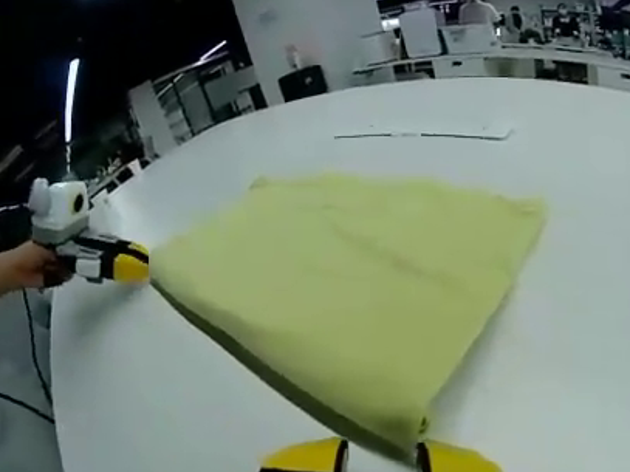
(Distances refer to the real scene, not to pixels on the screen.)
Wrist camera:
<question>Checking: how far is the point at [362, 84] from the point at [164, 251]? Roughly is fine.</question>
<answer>Around 2.8 metres.</answer>
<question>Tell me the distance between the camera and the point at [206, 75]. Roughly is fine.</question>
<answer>5.4 metres, roughly.</answer>
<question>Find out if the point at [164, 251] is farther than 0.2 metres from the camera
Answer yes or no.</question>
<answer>Yes.</answer>
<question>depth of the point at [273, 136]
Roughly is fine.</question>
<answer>Somewhere near 0.8 metres.</answer>
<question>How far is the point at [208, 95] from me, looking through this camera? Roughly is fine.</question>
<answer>Approximately 5.5 metres.</answer>
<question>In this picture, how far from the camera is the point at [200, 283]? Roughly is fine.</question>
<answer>The depth is 0.3 metres.</answer>
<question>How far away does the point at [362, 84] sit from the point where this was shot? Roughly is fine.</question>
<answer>Depth: 2.8 metres.</answer>
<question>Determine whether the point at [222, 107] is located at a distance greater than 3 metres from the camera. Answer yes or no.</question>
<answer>Yes.</answer>
